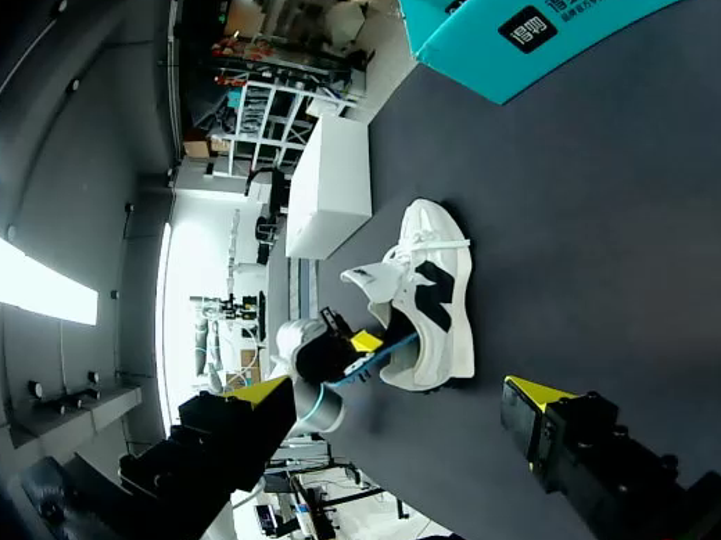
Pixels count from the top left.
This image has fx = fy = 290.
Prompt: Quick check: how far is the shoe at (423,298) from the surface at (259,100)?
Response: 12.4 ft.

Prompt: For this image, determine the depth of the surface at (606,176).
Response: 0.7 ft.

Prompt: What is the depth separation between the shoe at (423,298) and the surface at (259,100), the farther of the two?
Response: 9.0 ft.

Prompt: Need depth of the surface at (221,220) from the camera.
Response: 15.1 ft.

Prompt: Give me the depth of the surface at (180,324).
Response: 13.4 ft.

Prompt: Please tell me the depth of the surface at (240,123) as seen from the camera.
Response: 11.3 ft.

